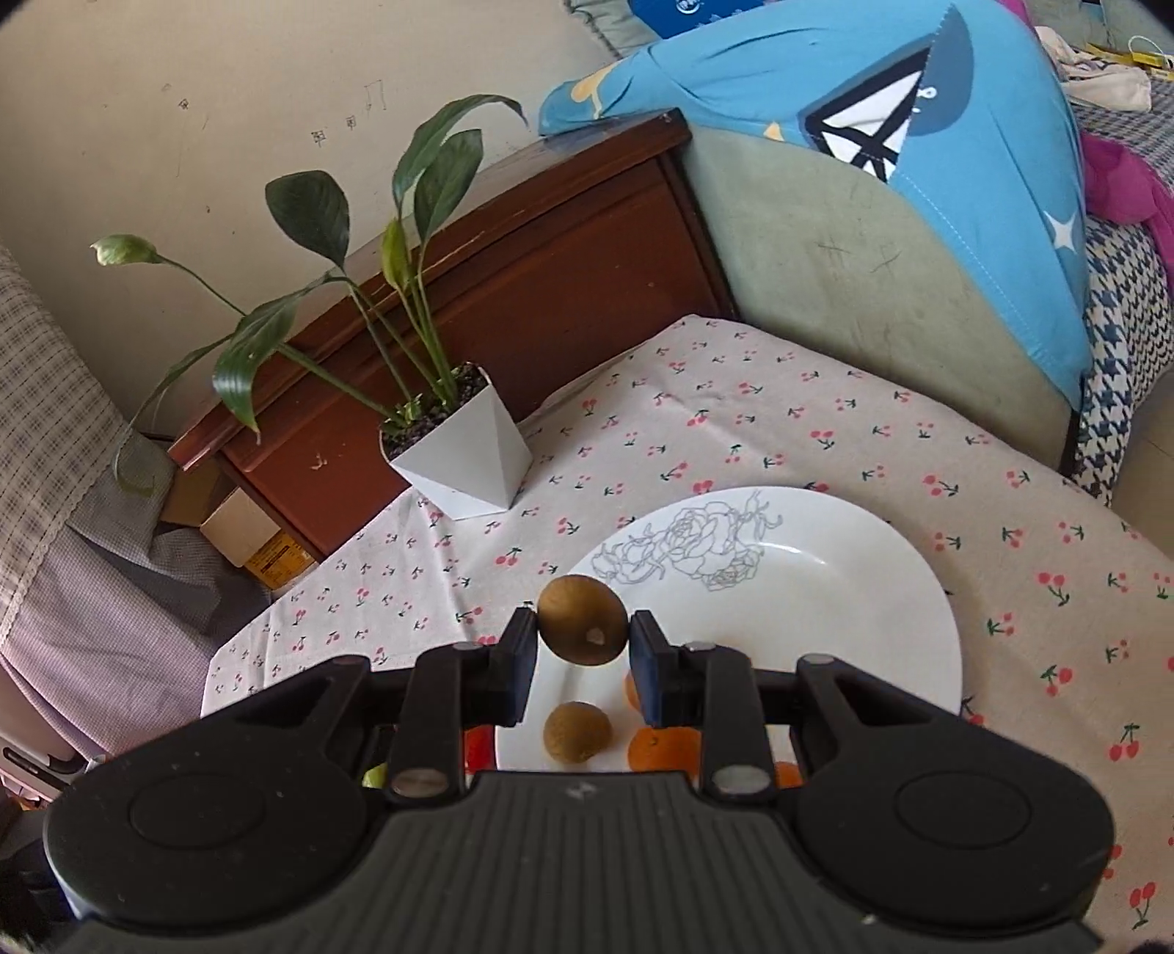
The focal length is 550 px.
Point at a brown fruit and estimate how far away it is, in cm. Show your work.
Position in the image: (580, 614)
Opposite edges: (582, 576), (582, 665)
Size in pixels = 665 - 576 = 89 px
Physical size: about 2.4 cm
Depth = focal length * physical size / size in pixels = 550 * 2.4 / 89 = 14.8 cm
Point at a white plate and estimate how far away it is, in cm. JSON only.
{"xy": [776, 574], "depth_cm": 24.3}
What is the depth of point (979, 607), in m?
0.18
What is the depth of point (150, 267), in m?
0.58
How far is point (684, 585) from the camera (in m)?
0.27
